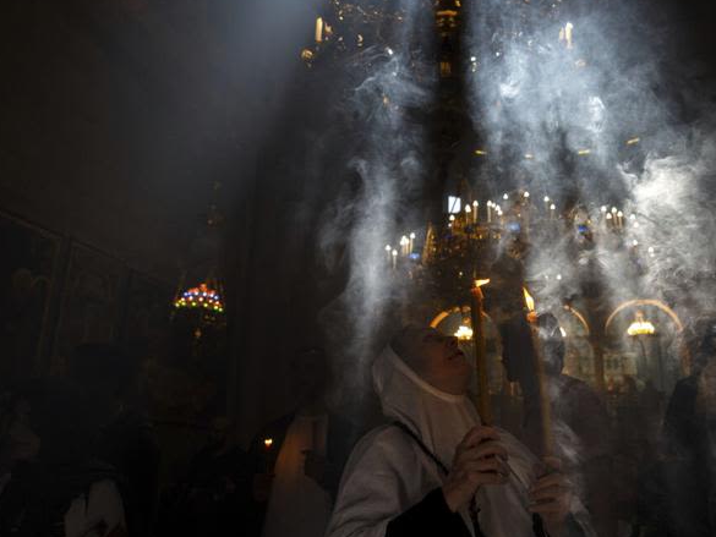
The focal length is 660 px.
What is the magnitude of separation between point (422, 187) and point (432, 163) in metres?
0.38

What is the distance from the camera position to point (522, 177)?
26.6 feet

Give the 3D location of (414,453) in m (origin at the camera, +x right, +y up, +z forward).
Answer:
(0.19, -0.59, 2.14)

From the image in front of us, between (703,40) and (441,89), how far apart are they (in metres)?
5.02

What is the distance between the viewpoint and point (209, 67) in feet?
29.3

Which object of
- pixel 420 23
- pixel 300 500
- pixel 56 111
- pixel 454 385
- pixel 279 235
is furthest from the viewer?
pixel 279 235

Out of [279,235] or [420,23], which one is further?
[279,235]

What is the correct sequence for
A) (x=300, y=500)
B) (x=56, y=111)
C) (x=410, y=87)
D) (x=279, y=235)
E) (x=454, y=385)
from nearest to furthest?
(x=454, y=385) < (x=300, y=500) < (x=56, y=111) < (x=410, y=87) < (x=279, y=235)

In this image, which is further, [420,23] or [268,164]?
[268,164]

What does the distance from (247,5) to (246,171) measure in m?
2.26

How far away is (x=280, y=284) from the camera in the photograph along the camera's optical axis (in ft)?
30.6

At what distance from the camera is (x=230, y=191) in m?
9.28

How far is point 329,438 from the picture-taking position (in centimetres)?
401

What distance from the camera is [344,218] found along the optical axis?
945 cm

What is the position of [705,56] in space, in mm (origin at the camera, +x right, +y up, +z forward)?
(4544, 2774, 7877)

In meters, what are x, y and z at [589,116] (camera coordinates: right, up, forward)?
(2.81, 1.84, 7.58)

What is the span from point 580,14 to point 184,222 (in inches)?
206

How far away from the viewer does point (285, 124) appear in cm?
1007

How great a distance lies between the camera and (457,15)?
4886 millimetres

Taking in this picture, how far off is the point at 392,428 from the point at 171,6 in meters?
7.40

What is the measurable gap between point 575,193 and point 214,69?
5.00 meters

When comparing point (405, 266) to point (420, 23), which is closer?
point (420, 23)

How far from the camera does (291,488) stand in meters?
3.81
